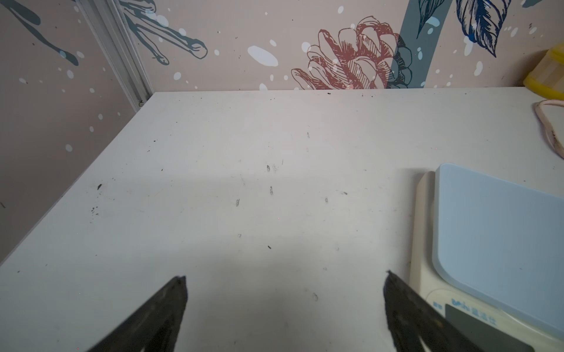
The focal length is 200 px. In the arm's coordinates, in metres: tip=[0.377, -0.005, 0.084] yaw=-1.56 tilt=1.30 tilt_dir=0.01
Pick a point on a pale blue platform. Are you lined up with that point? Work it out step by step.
Pale blue platform: pixel (493, 237)
Where the gripper would land, going straight down: (280, 323)
Error right in the image ~ 0.165 m
Error up in the image ~ 0.045 m
Image right, in the arm's axes = (cos(yaw), sin(yaw)) = (cos(-1.56), sin(-1.56)) = (0.011, -1.000)
Image up, in the arm's axes = (-sin(yaw), cos(yaw)) = (1.000, 0.011)
Move = error right * image right + error up * image up = 0.165 * (0.011, -1.000) + 0.045 * (1.000, 0.011) = (0.047, -0.165) m
New position = tip + move = (0.377, -0.005) + (0.047, -0.165) = (0.424, -0.170) m
Length of the move = sqrt(0.047**2 + (-0.165)**2) = 0.172 m
Lined up (within 0.02 m)? 0.172 >= 0.02, so no
